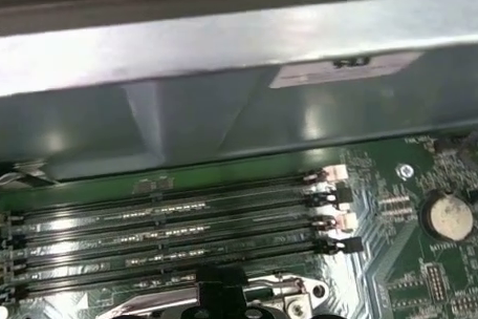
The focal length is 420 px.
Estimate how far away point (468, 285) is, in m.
0.191
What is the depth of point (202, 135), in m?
0.145
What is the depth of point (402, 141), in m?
0.203
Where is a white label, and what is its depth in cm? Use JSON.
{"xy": [357, 68], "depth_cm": 9.4}
